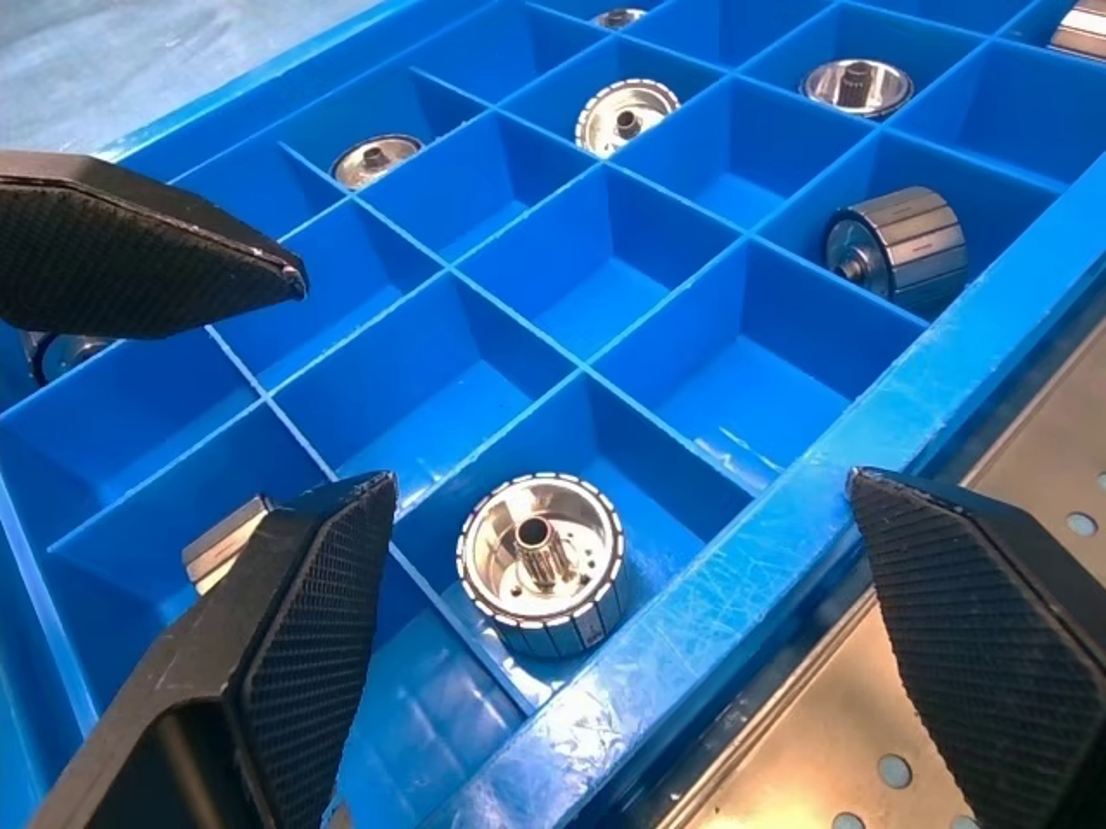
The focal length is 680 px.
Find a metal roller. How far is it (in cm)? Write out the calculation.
Position in the image: (543, 543)
Edges: (535, 475), (546, 658)
Size in pixels = √((546 − 535)² + (658 − 475)²) = 183 px
True size ≈ 4.0 cm
Distance from the camera = focal length × true size ÷ size in pixels = 680 × 4.0 ÷ 183 = 14.9 cm
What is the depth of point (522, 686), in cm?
15.0
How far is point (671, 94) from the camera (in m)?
0.218
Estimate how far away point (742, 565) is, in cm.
10.2
